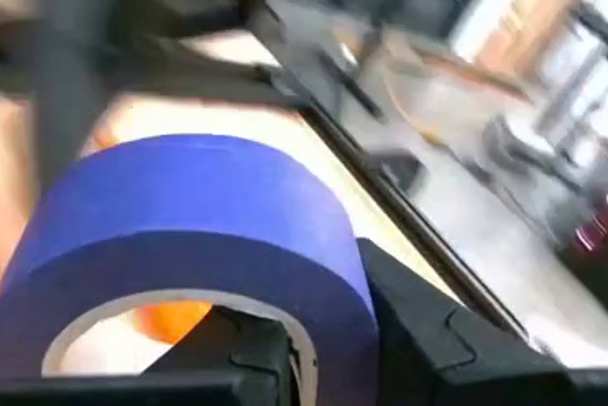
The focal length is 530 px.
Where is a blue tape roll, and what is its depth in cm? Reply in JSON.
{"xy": [186, 216], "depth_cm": 6.4}
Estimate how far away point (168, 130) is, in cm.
45.5
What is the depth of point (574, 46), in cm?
412.5
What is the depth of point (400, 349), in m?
0.071
